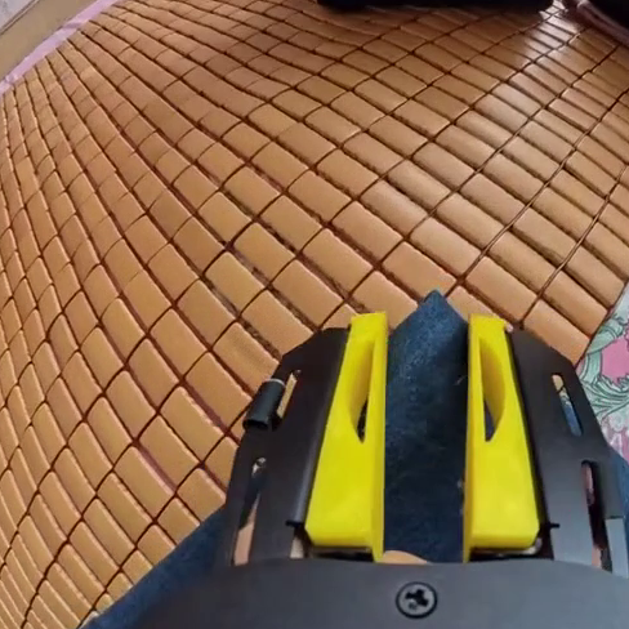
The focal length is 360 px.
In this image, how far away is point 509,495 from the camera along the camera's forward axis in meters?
0.059

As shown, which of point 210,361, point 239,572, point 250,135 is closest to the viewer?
point 239,572

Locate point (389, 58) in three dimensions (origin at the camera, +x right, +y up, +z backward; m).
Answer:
(0.057, 0.251, -0.301)

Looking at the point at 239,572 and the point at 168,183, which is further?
the point at 168,183

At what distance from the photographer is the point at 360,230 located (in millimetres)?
239

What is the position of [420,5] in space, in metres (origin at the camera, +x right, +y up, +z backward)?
(0.098, 0.378, -0.336)

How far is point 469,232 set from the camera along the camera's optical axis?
0.223m

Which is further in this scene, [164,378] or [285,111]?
[285,111]

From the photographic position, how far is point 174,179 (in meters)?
0.293

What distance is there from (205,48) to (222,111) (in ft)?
0.505

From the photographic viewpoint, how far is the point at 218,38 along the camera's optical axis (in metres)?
0.381

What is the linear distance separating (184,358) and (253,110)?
0.222 m

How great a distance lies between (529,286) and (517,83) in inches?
8.64

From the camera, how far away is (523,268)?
20.6cm

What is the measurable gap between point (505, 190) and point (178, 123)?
0.305m

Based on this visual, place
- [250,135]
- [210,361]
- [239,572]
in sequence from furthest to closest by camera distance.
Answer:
[250,135] → [210,361] → [239,572]

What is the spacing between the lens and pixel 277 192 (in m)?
0.261

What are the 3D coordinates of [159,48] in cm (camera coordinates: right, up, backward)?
(-23.7, 34.6, -40.7)

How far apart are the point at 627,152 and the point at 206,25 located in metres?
0.532

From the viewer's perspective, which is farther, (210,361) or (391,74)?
(391,74)

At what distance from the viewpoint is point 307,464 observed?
0.077 metres

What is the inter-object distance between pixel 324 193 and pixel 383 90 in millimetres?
126

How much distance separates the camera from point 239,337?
229 millimetres
